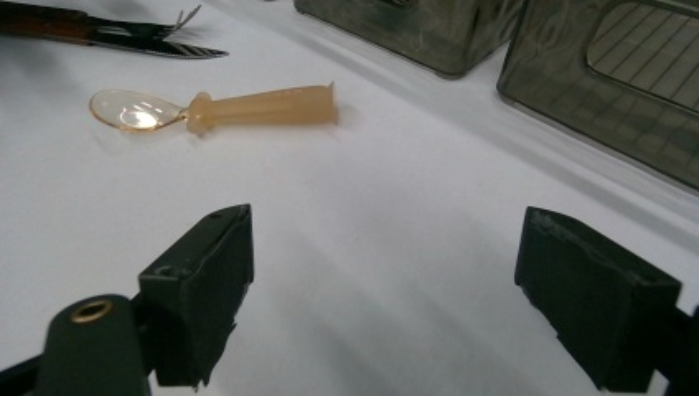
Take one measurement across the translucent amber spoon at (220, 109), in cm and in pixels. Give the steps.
Physical size ≈ 12.5 cm
Edges: (93, 112), (335, 107)
Apparent size = √((335 − 93)² + (112 − 107)²) = 242 px
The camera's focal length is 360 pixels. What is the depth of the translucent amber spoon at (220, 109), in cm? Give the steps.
Distance = focal length × physical size / apparent size = 360 × 12.5 / 242 = 18.6 cm
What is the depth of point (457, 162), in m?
0.17
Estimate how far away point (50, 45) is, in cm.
26.3
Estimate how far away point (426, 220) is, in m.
0.15
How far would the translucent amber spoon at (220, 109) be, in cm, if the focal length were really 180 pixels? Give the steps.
Distance = focal length × physical size / apparent size = 180 × 12.5 / 242 = 9.3 cm
